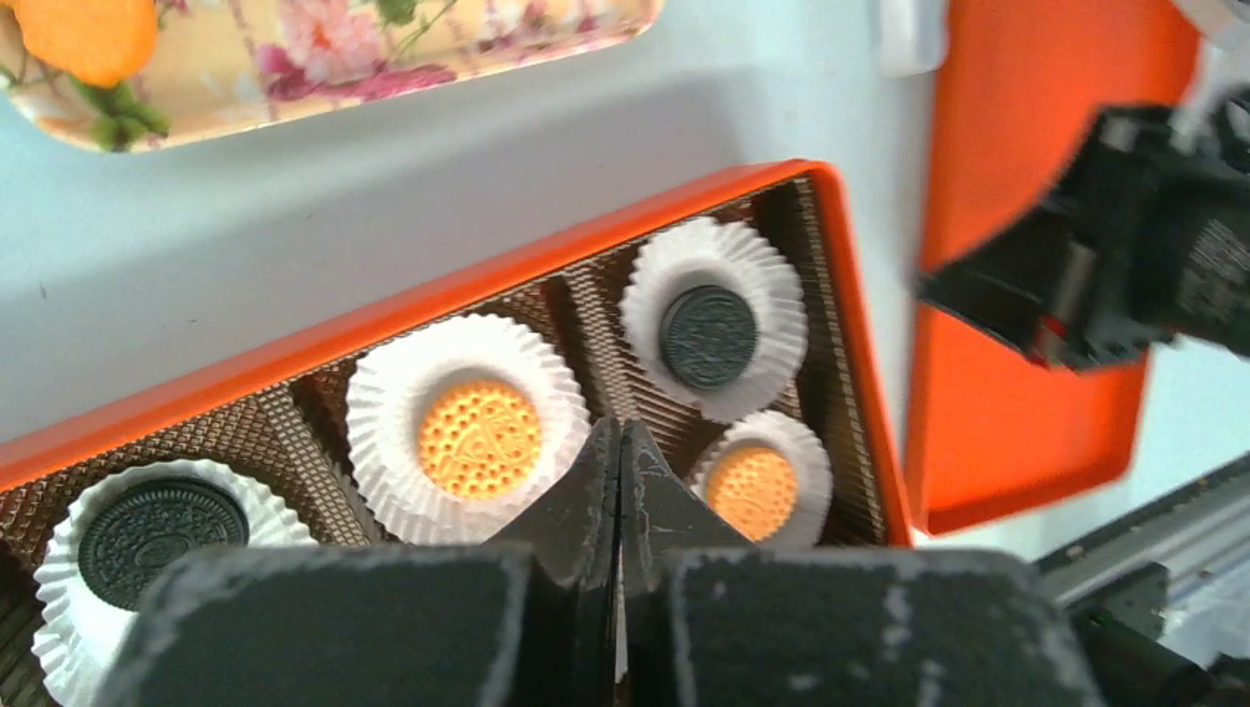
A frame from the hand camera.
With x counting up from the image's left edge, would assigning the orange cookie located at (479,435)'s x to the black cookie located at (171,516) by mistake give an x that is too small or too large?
too large
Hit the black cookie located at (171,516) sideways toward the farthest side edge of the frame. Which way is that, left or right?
right
